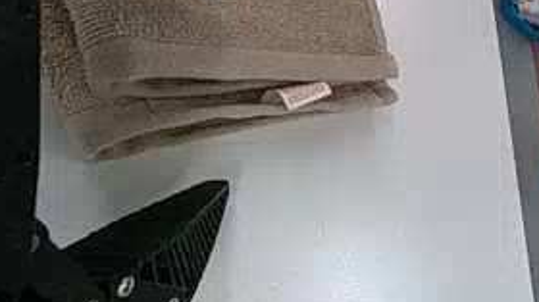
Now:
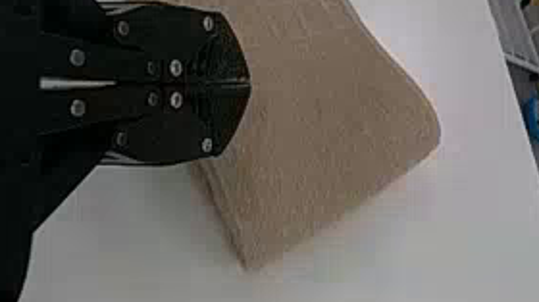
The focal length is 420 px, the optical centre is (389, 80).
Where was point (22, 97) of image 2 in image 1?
out of view
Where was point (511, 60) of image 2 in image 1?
out of view
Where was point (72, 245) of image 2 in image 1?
out of view
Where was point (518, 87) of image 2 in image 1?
out of view
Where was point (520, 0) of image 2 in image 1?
out of view
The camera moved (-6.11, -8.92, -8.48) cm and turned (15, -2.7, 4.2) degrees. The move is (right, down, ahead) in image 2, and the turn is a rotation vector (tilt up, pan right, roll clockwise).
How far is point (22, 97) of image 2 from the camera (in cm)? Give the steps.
Match in image 1: out of view, so can't triangulate
Depth ≈ 10.1 cm
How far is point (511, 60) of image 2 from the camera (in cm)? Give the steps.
Match in image 1: out of view, so can't triangulate
Depth ≈ 217.7 cm
